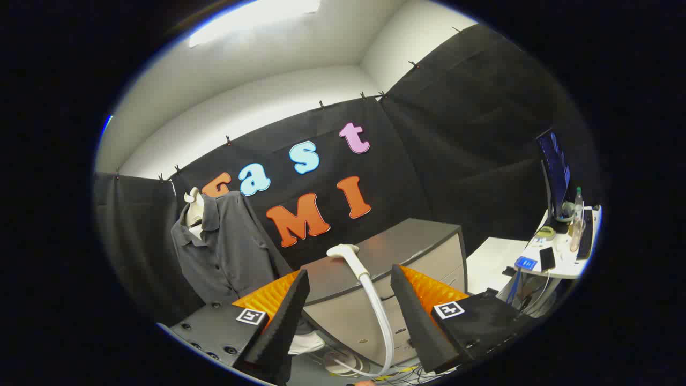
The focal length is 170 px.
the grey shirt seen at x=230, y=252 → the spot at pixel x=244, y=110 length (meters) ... 1.754
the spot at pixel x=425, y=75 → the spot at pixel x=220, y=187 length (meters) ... 1.816
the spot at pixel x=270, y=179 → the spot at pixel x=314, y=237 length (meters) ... 0.578
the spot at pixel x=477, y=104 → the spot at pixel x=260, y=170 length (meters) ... 1.583
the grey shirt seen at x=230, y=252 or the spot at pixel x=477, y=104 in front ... grey shirt seen at x=230, y=252
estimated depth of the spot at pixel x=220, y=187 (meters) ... 1.049
